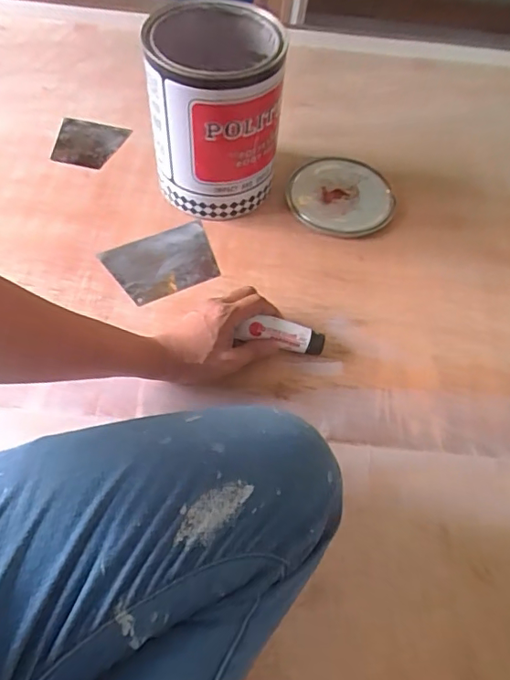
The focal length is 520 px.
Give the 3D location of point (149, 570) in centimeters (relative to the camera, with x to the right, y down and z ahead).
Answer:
(-6.5, 14.2, 32.1)

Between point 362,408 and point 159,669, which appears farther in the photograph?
point 362,408

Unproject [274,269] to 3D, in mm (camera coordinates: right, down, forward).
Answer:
(25, -92, 673)

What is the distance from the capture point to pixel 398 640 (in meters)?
0.45

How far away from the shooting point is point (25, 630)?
0.31 metres

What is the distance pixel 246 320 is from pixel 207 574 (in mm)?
301

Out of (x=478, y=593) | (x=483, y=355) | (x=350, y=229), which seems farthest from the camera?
(x=350, y=229)

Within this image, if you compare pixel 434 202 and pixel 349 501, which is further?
pixel 434 202

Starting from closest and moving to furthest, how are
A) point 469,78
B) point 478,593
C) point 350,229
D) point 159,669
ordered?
point 159,669, point 478,593, point 350,229, point 469,78

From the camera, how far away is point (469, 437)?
1.817 ft

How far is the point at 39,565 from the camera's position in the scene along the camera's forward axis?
318 millimetres

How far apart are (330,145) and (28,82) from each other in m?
0.50

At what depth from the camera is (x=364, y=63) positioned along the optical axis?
36.30 inches

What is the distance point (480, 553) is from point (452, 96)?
2.323 ft

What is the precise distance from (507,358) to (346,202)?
0.965 feet

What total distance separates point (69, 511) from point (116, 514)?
0.100 feet

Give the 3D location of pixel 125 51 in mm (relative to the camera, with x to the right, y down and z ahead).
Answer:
(-212, -472, 852)

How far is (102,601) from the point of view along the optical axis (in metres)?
0.32

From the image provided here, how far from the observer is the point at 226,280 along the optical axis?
0.65 metres

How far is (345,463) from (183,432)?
0.22 meters

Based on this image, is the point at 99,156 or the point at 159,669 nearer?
the point at 159,669

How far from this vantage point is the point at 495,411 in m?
0.57

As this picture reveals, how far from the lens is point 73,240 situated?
2.195ft
